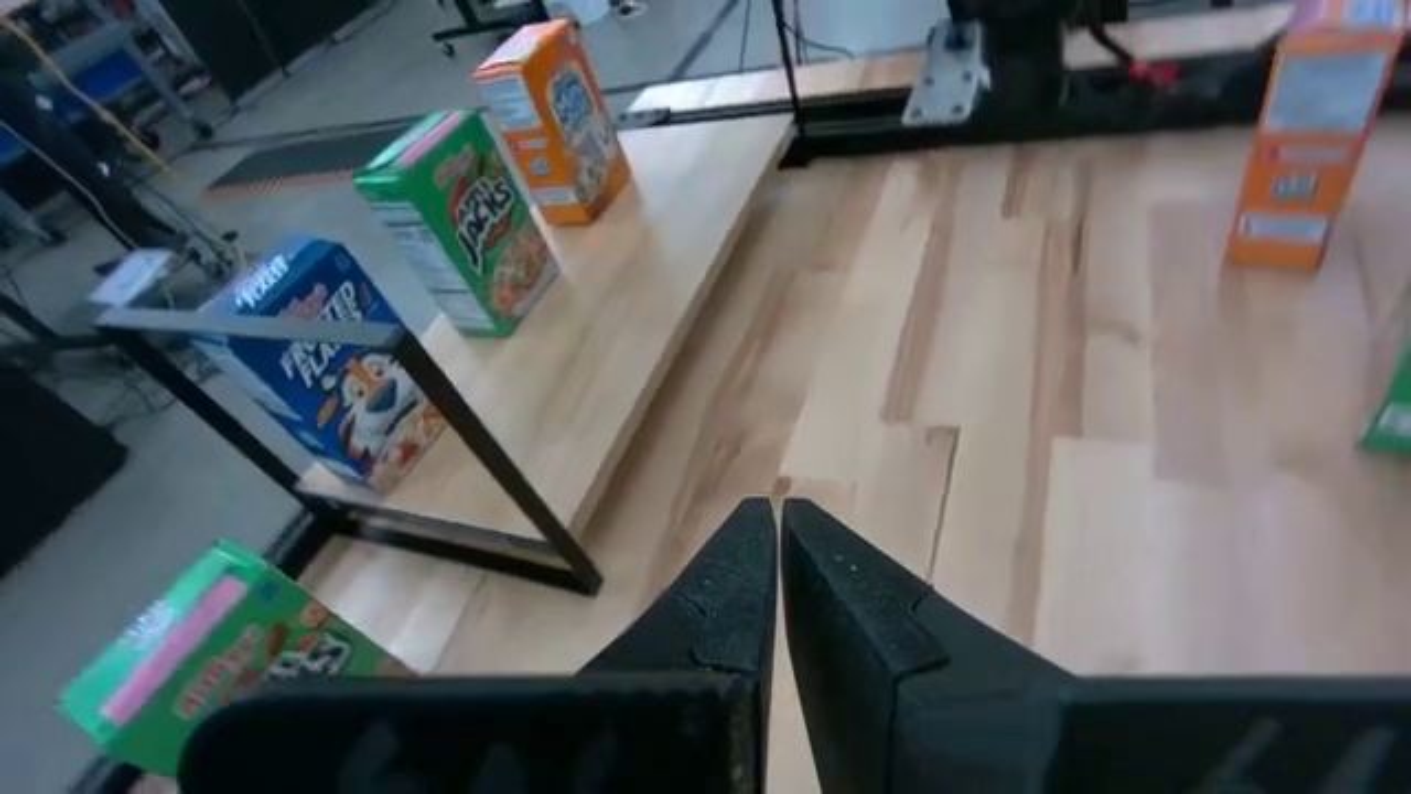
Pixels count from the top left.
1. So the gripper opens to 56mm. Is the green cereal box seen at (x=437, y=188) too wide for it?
yes
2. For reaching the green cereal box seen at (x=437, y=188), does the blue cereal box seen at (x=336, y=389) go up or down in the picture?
up
